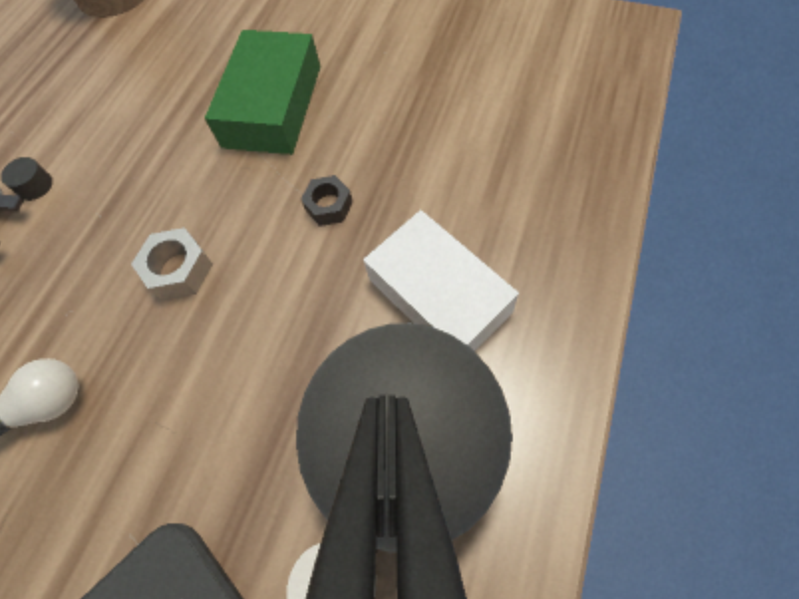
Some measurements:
Which way is the block located at [440, 281], left or right of the gripper jaws?
Answer:
right
Which way should you move, and how far in each direction, so you point directly at the surface at [66, 458] (m)? Roughly is fine.
Answer:
left 0.12, then down 0.06
Tell me if the ball is further right than the fingers.
Answer:
yes
So if I just push forward from here, do I pass within 0.018 m of the nut located at [322, 192]?
Answer:
no
Tell me which way, left or right, the TCP should go for the block located at [265, 92].
Answer:
left
